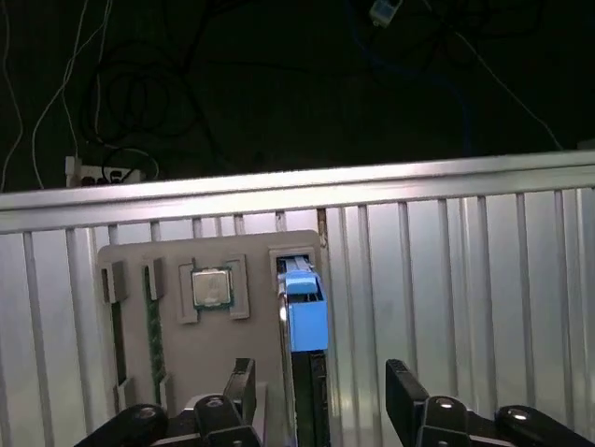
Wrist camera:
spatial distance the disk near (304, 312) to the grey fixture near (131, 256): 21.1 centimetres.
the disk near (304, 312) distance to camera: 19.6 centimetres.
pixel (481, 190) → pixel (186, 199) length: 28.6 centimetres.
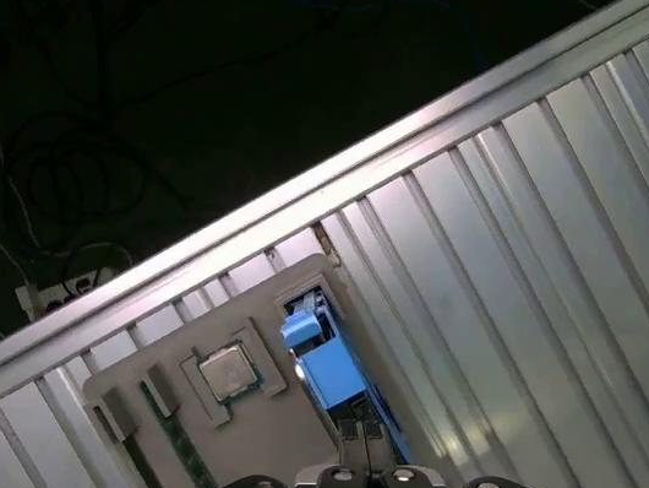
spatial distance the holder plate near (173, 426) to pixel (644, 96): 43.3 centimetres.
pixel (538, 59) distance to camera: 36.7 centimetres.
pixel (438, 274) → the disk near (322, 366) length: 18.6 centimetres.
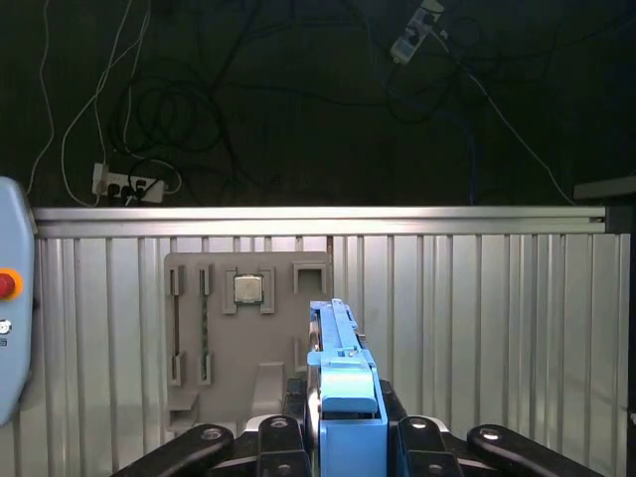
spatial distance the grey fixture plate near (215, 337) to the disk near (338, 344): 36.5 centimetres.
pixel (451, 69) distance to camera: 134.1 centimetres.
the ribbed aluminium table near (476, 329) → the small square processor chip near (248, 288) length: 30.7 centimetres.
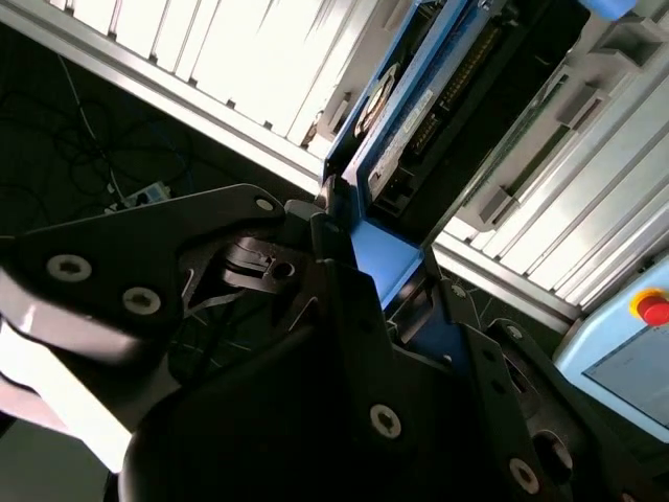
spatial distance the ribbed metal table near (209, 53) to pixel (439, 203): 32.3 centimetres.
pixel (27, 404) distance to camera: 7.6 centimetres.
pixel (27, 404) → pixel (428, 282) length: 10.5 centimetres.
